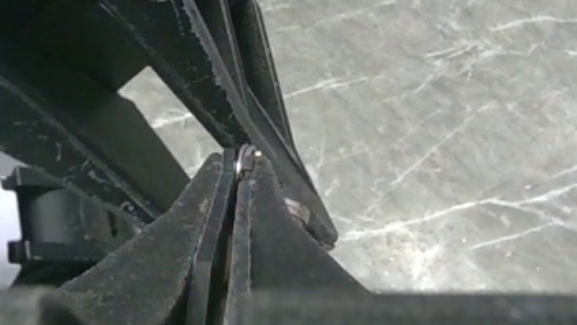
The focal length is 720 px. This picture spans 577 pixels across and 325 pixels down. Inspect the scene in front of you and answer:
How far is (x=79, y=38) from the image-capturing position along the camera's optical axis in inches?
7.16

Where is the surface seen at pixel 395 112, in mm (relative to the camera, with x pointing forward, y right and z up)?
(556, 83, 40)

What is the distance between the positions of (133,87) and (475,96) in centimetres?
30.3

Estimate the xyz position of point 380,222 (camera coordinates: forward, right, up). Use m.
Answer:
(0.521, 0.065, -0.042)

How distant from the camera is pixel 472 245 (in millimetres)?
495

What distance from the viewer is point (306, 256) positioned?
9.2cm

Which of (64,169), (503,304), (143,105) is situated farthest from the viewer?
(143,105)

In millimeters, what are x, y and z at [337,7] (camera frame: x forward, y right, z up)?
(619, 43, 137)

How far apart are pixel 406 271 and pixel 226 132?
14.01 inches

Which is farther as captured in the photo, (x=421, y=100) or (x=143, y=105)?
(x=143, y=105)

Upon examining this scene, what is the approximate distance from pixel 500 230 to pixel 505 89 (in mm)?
111

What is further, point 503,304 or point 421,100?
point 421,100

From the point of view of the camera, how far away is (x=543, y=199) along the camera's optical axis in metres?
0.494

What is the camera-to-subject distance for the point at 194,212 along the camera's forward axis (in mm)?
108

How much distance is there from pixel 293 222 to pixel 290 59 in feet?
1.686

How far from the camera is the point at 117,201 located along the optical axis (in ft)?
0.568

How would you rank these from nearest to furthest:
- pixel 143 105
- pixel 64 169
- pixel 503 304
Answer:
pixel 503 304
pixel 64 169
pixel 143 105

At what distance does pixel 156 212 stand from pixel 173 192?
0.038 ft

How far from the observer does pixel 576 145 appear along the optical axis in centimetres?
50.3

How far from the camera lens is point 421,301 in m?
0.034

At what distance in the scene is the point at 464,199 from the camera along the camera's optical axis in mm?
510

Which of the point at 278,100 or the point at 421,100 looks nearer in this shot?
the point at 278,100

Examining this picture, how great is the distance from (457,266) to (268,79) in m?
0.320
